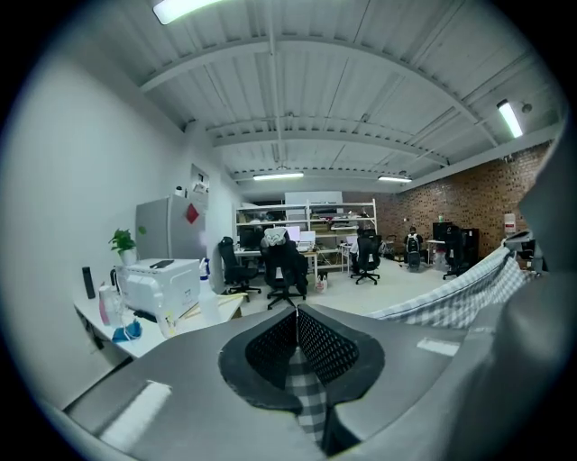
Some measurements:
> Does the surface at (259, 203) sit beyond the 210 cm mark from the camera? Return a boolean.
True
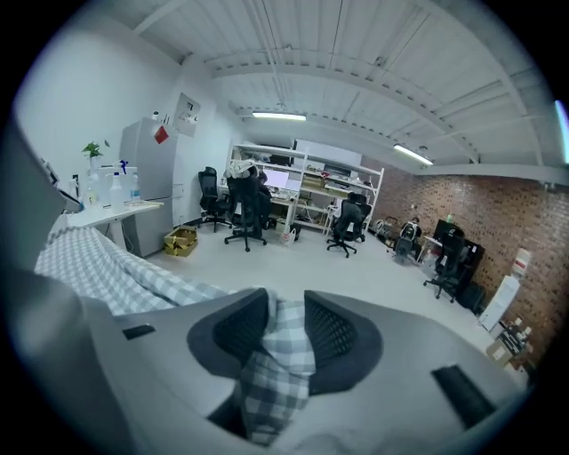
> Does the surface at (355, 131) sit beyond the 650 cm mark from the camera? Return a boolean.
False
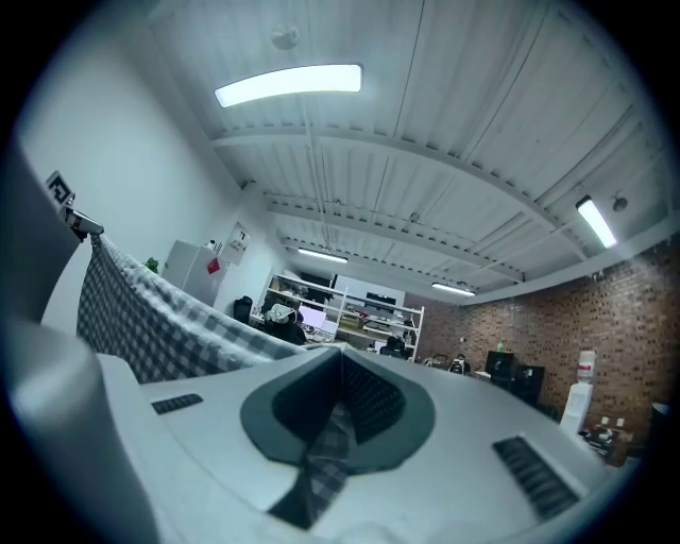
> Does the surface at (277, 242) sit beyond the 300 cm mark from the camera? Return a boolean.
True
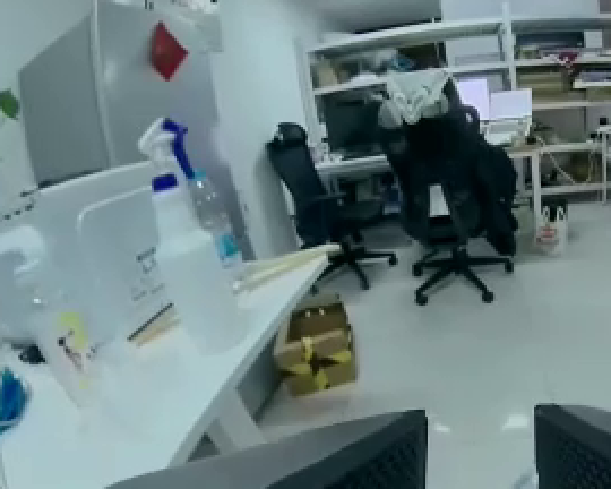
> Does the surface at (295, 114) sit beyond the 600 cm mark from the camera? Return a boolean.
False
